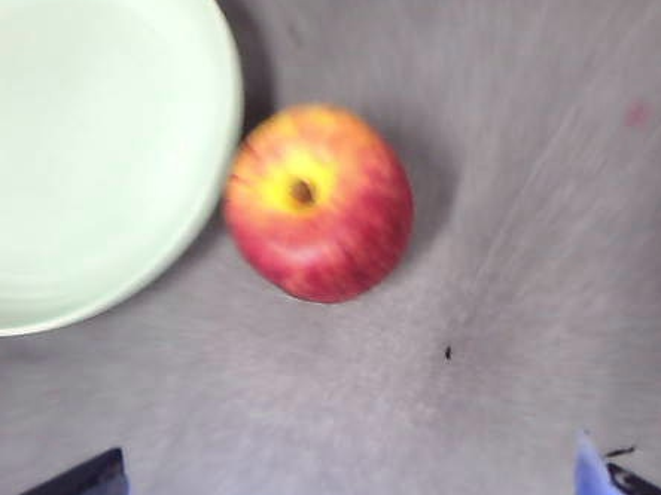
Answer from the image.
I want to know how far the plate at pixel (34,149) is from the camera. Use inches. About 12.3 in from the camera.
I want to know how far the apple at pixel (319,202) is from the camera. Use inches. About 9.4 in from the camera.
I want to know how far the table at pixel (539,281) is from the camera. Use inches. About 11.3 in from the camera.
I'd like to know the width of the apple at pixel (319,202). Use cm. The apple at pixel (319,202): about 7.2 cm.
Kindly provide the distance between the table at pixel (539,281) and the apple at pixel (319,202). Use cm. About 10.7 cm apart.
